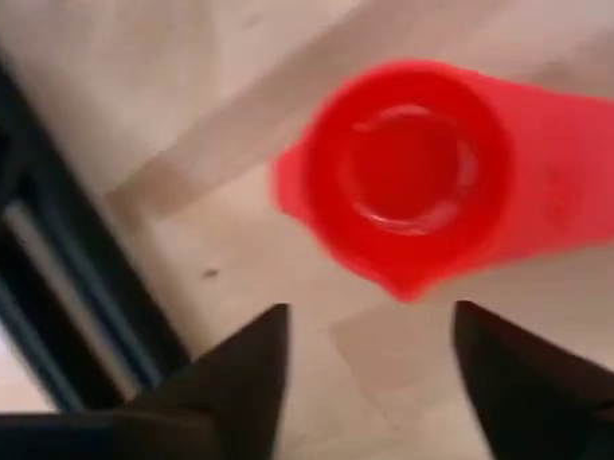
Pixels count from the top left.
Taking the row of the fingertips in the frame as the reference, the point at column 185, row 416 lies below it.
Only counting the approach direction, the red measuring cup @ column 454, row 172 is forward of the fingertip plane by 1.9 in.
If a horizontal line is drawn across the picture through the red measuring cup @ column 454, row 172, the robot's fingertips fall below it.
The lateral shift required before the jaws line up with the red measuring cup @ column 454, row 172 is 1.2 in to the right.
